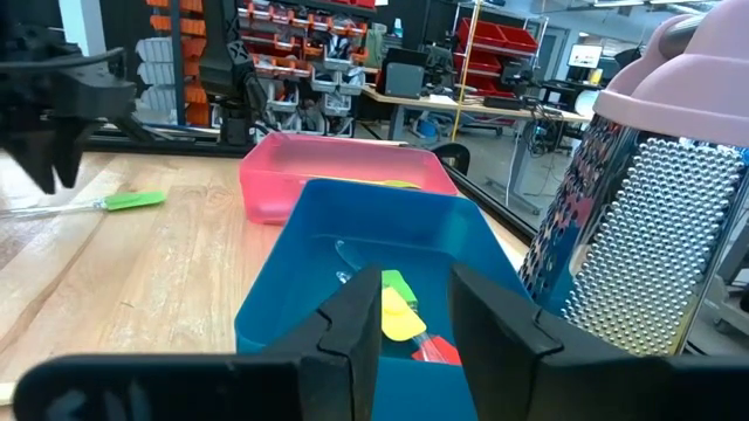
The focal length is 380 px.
If this photo were printed across a two-page spread, which page would the grater near <617, 269> be on, left or right?
Options: left | right
Answer: right
If someone accidentally deleted half the image and the grater near <617, 269> vanished, which half went, right or left?
Options: right | left
Answer: right
